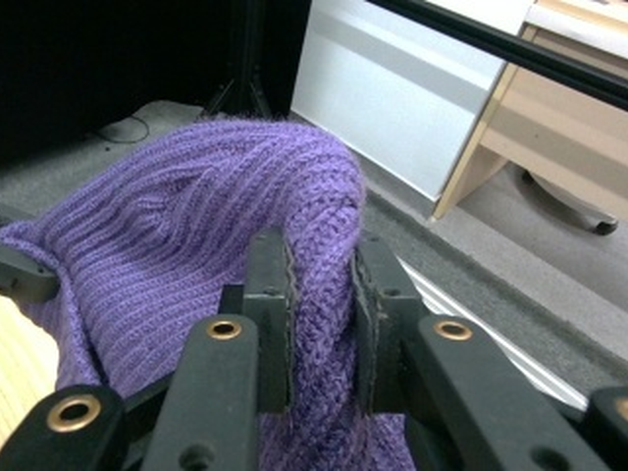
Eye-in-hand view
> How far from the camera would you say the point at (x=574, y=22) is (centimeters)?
102.1 cm
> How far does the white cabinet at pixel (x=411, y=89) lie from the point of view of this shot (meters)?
1.361 m
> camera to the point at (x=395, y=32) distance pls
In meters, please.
1.299 m
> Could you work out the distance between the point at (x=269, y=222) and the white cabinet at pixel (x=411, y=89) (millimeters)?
1349 mm
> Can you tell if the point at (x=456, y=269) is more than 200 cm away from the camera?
Nope
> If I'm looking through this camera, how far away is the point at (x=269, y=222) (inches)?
5.1 in
